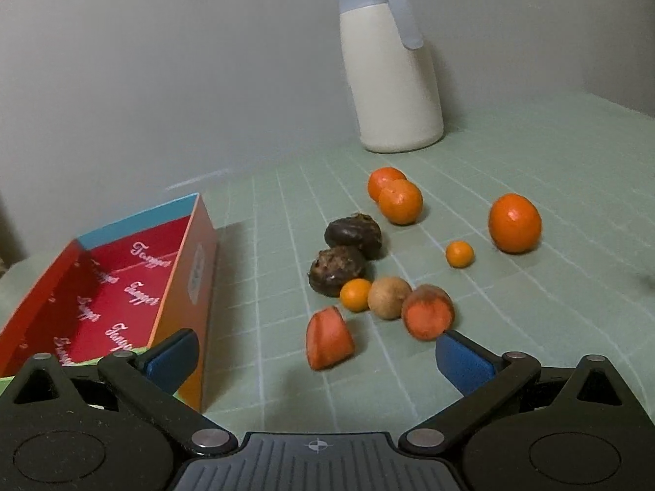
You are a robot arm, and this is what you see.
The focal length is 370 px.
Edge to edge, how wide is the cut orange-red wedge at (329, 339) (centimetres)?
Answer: It measures about 2.8 centimetres.
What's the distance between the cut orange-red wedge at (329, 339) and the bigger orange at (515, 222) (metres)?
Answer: It comes to 0.153 metres.
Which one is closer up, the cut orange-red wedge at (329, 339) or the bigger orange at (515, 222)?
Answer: The cut orange-red wedge is nearer.
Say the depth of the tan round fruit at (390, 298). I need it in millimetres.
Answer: I'd estimate 220 millimetres.
